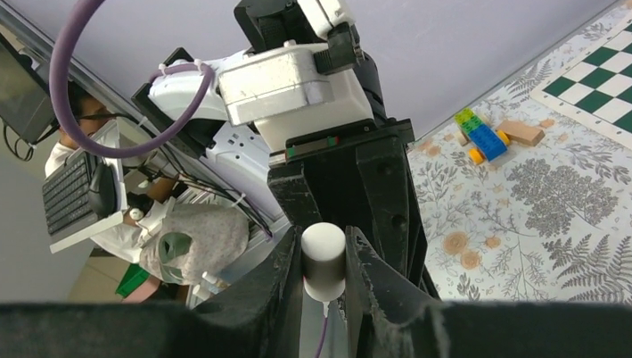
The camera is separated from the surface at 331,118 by 19.6cm.
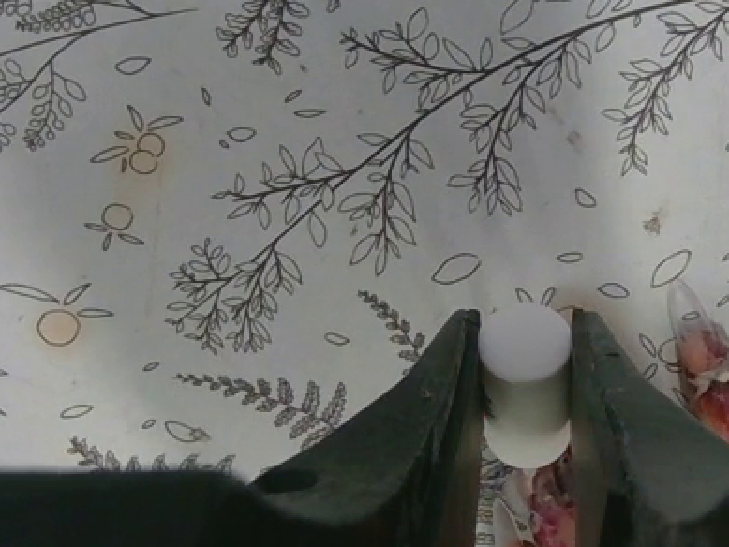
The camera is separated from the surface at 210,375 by 18.2cm.
